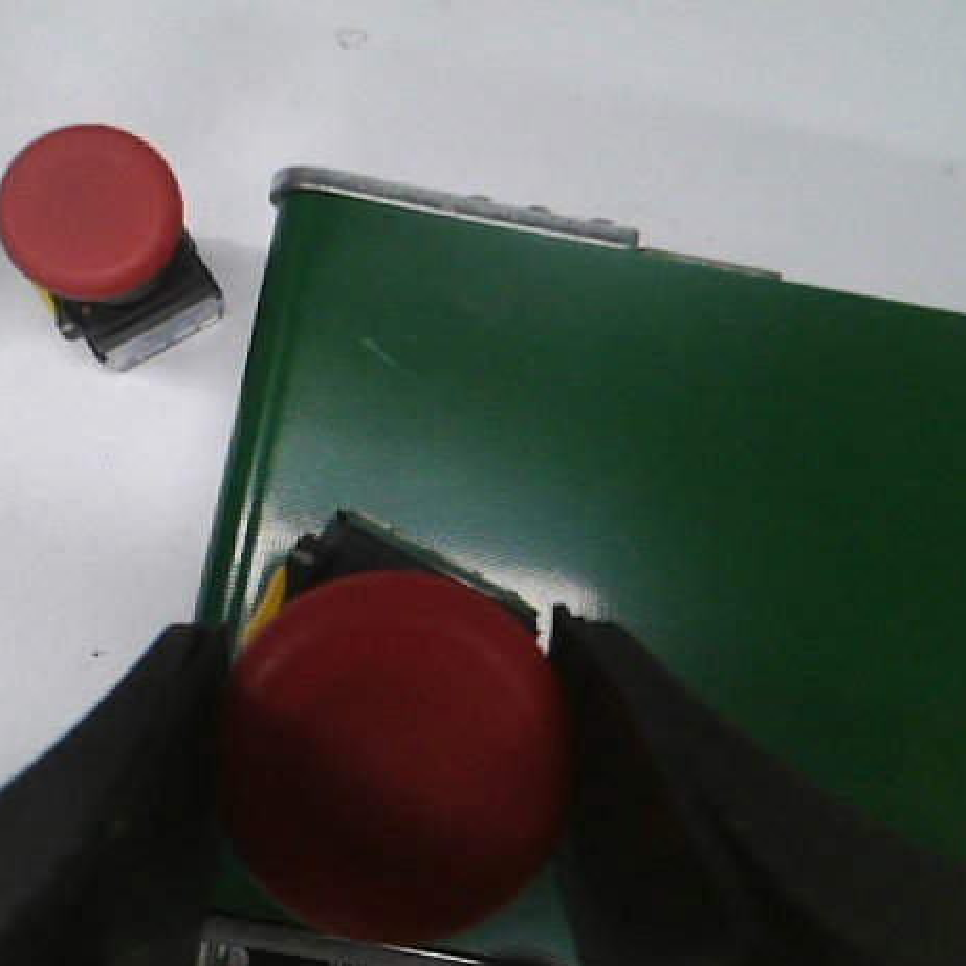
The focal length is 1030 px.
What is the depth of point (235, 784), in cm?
10.5
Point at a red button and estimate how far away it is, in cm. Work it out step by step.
Pixel: (86, 198)
Edges: (90, 126), (90, 300)
Apparent span = 300 - 126 = 174 px
Physical span ≈ 3.7 cm
Depth = focal length × physical span / apparent span = 1030 × 3.7 / 174 = 21.9 cm
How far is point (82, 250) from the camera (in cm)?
21.5
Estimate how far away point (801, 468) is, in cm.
22.3
